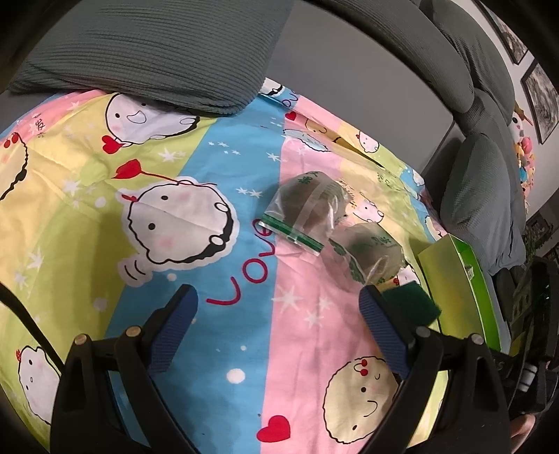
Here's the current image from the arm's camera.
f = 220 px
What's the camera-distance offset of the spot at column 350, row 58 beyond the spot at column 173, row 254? 22.2 cm.
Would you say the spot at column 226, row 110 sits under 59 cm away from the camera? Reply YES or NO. YES
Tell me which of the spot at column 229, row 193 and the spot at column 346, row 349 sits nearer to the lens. The spot at column 346, row 349 is nearer.
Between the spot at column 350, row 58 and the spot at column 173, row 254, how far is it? Estimated: 55.1 cm.
